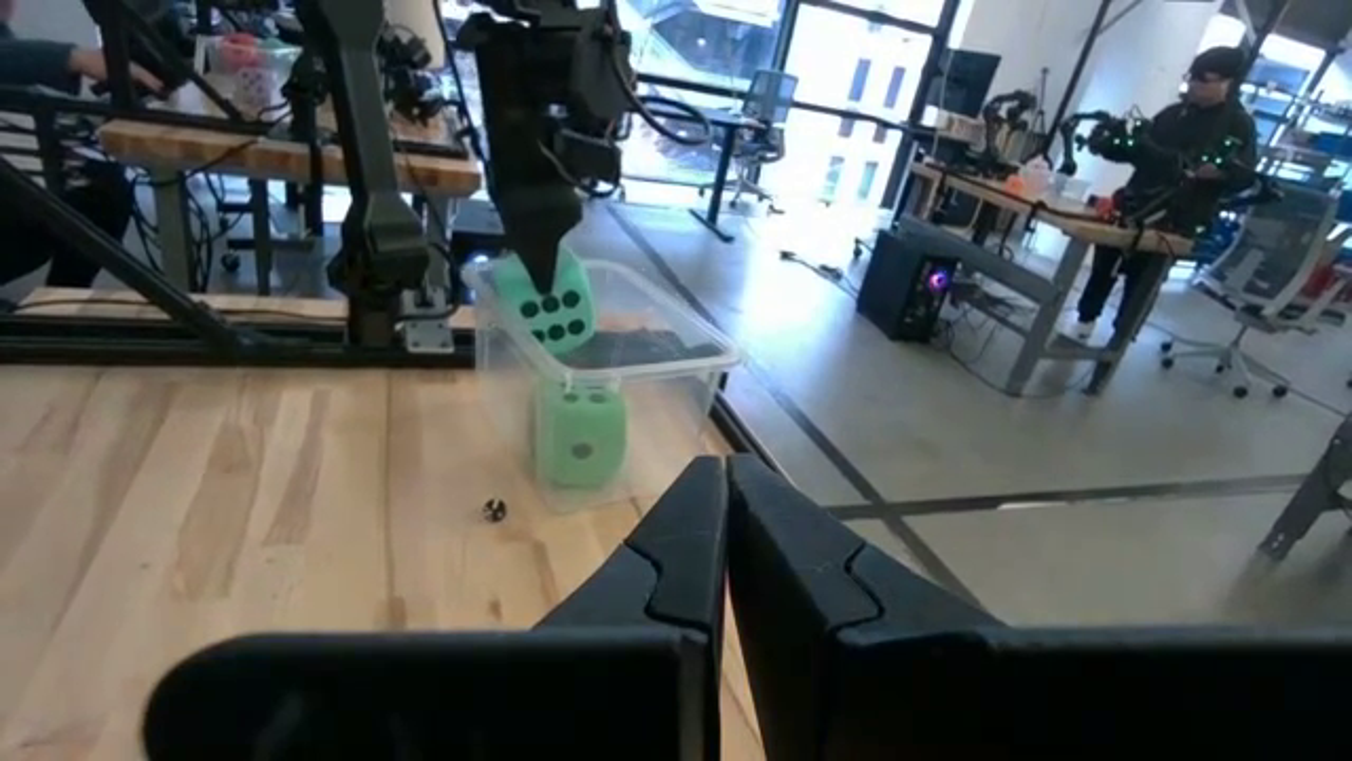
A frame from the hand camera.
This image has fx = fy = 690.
What's the green die located at (579, 413)'s width, in centimetres?
~7.5 cm
Any idea how far the teal die located at (556, 313) is from the green die located at (579, 413), in centimetres?
~11.8 cm
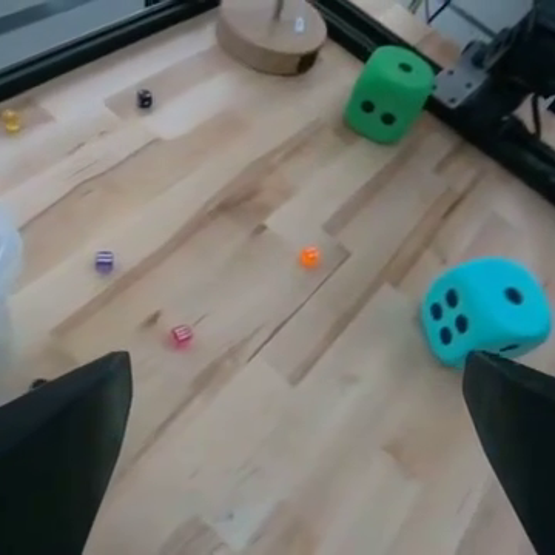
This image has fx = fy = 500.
Any idea how far the teal die located at (484, 307) is from the green die located at (395, 84), in centimetres?
~27.5 cm
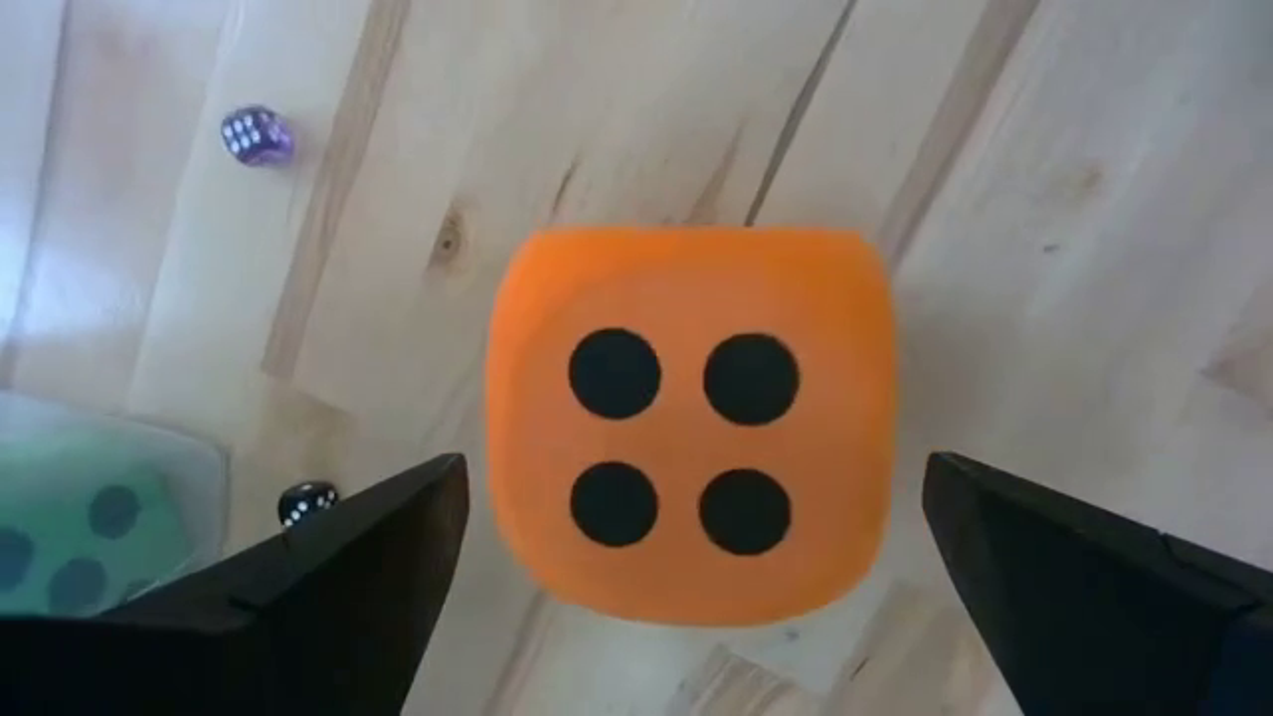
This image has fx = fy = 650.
Any idea how far the tiny purple die located at (253, 132) is from the orange die located at (691, 360), in centimetres?
~15.9 cm
